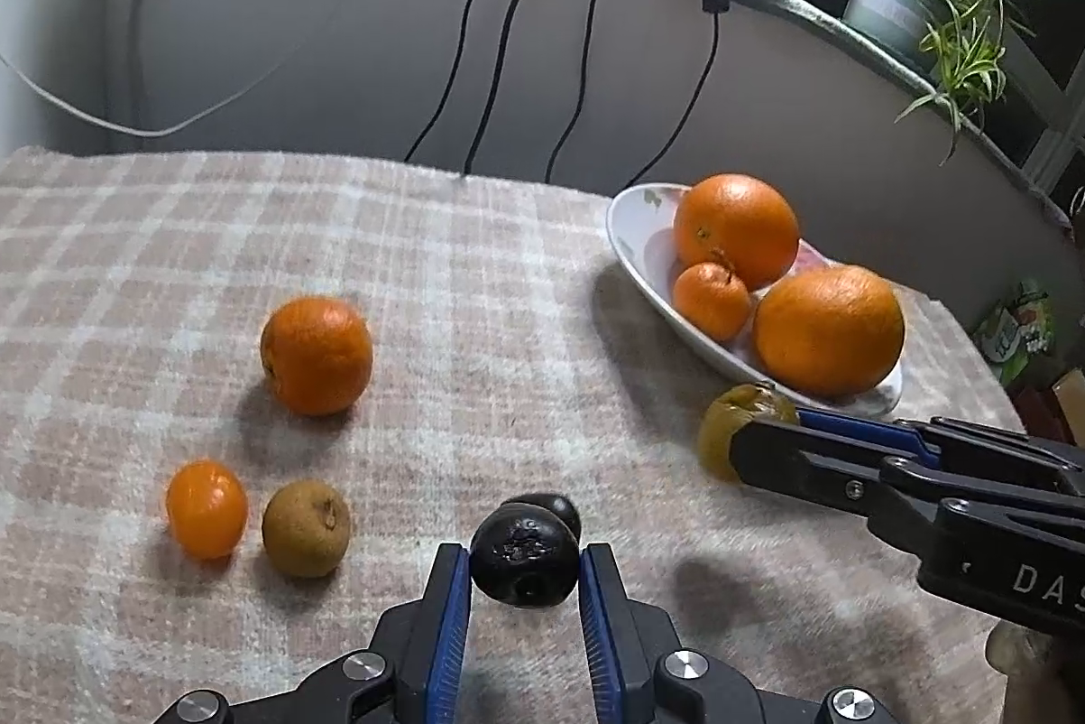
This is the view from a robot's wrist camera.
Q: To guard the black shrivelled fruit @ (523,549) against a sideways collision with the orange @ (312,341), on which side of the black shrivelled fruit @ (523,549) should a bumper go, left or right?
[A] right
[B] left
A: [B] left
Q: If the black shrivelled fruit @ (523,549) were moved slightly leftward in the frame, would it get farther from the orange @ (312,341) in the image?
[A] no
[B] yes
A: [A] no
